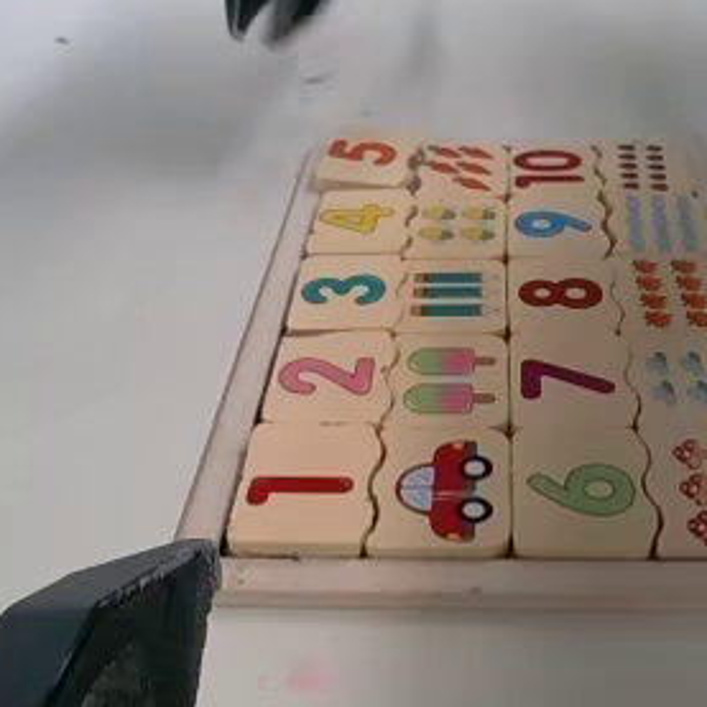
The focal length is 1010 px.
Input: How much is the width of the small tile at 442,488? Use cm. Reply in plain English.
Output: About 2.8 centimeters.
